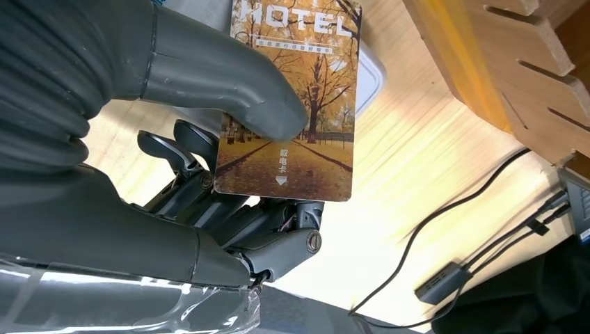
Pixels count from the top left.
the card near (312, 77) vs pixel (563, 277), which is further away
pixel (563, 277)

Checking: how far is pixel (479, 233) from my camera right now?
~36.2 centimeters

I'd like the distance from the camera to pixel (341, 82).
~13.0 centimeters

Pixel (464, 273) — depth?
~38.3 centimeters

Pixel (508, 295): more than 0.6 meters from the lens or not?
no

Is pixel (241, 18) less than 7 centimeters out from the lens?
no

